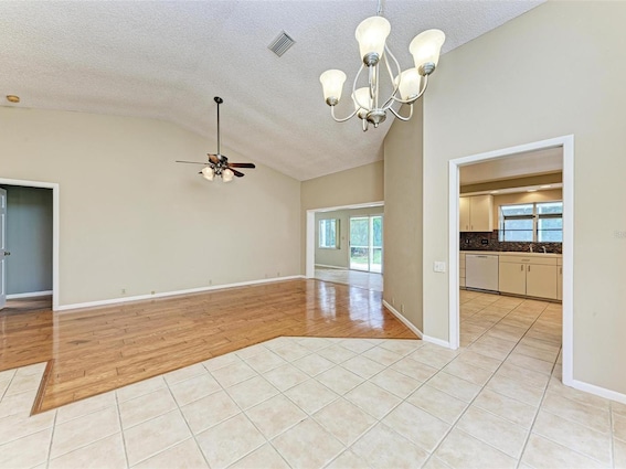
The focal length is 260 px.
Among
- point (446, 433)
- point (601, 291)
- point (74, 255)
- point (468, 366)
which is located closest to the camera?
point (446, 433)

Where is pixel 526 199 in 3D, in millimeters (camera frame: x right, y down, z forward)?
(4659, -773, 6024)

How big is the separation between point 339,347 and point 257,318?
5.12ft

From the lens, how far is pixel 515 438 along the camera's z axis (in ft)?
5.75

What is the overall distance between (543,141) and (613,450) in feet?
7.58

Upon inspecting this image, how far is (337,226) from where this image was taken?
10.3 metres

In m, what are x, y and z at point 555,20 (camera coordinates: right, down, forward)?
(2.12, -1.88, 2.42)

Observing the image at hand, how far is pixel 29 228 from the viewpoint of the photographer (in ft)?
17.7

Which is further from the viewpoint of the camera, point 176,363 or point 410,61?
point 410,61

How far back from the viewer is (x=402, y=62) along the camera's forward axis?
3125 mm

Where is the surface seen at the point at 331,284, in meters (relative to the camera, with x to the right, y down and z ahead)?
(0.47, 1.32, 6.97)

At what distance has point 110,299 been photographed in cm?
475

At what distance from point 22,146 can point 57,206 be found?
1.04 metres

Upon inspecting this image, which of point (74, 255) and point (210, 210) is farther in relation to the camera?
point (210, 210)

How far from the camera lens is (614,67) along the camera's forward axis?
2.19 meters

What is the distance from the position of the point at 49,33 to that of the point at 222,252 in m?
4.48

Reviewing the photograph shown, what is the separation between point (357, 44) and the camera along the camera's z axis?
10.00 ft

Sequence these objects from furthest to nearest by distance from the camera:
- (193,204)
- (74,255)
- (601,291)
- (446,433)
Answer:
(193,204) > (74,255) > (601,291) > (446,433)

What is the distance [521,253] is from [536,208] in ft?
3.82

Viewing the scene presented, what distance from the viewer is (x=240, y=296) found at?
553 cm

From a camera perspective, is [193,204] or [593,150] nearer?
[593,150]

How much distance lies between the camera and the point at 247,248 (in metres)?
6.75

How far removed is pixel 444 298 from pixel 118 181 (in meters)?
5.81
